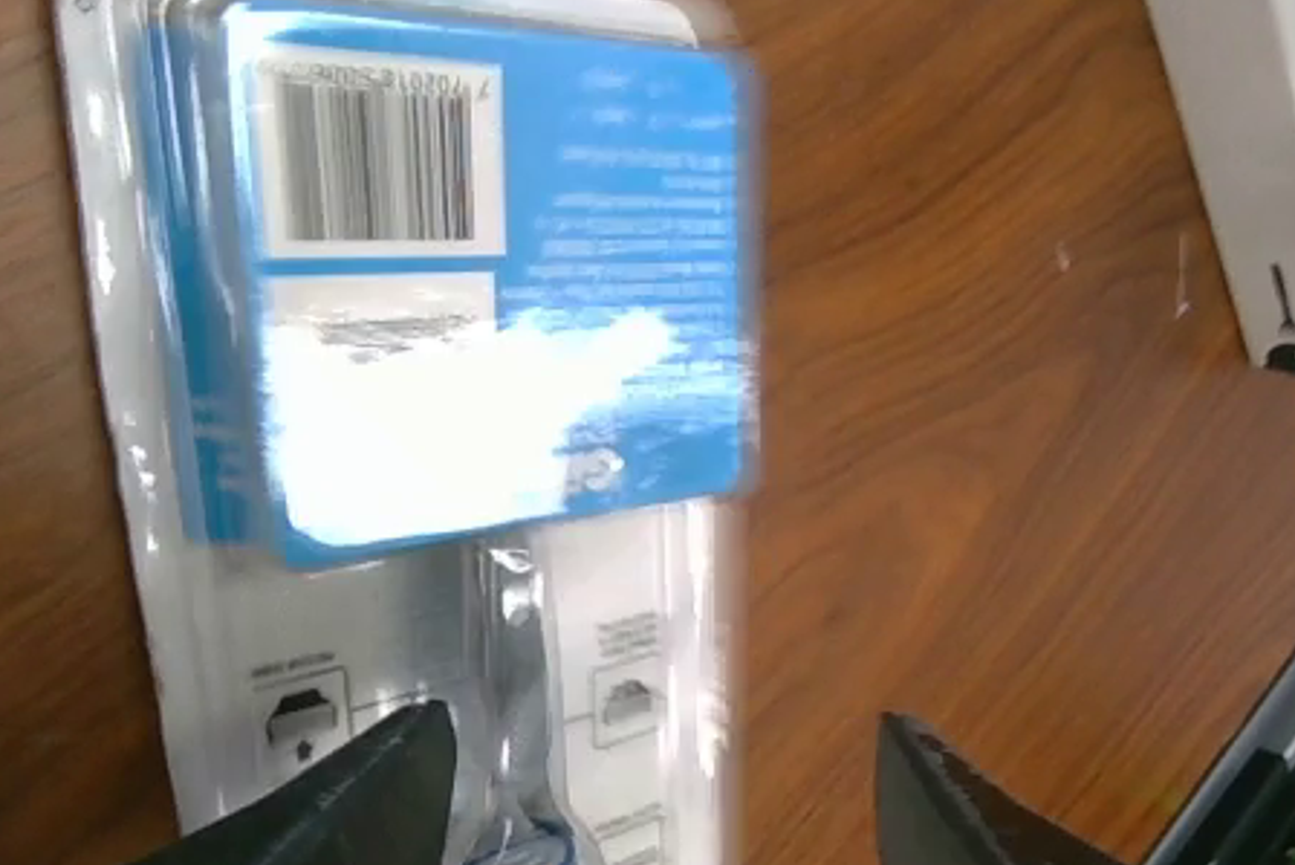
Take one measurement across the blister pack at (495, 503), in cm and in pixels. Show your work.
Real size ≈ 9.4 cm
Opposite edges: (132, 544), (747, 476)
Size in the image = sqrt((747 - 132)^2 + (544 - 476)^2) = 619 px
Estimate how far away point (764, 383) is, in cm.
22.6
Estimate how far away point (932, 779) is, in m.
0.113
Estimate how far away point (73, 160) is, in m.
0.141
